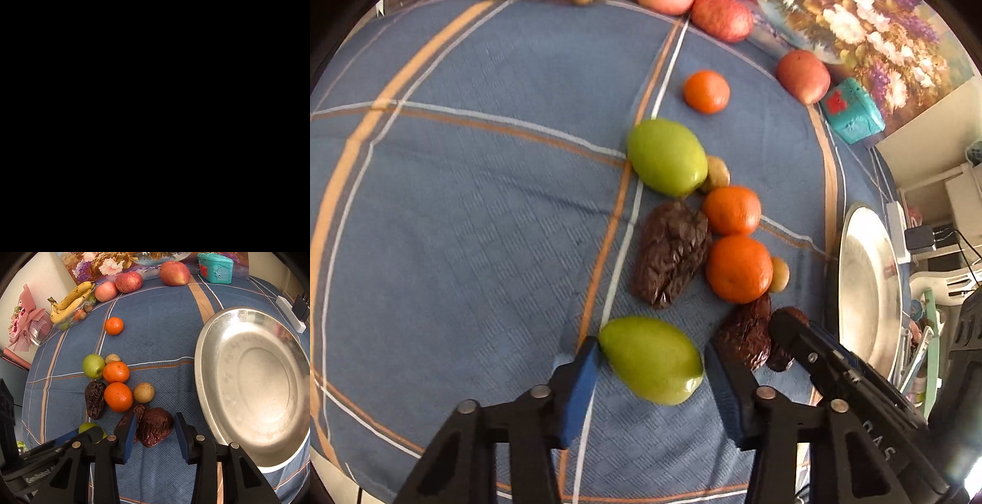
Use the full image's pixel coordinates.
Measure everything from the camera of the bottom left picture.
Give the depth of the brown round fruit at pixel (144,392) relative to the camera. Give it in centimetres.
13 cm.
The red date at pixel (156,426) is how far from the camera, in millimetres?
109 mm.
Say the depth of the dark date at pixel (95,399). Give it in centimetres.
15 cm.
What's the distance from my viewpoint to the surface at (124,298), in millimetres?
238 mm.
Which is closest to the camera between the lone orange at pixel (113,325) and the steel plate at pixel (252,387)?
The steel plate.
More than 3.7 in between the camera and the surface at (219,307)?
Yep.
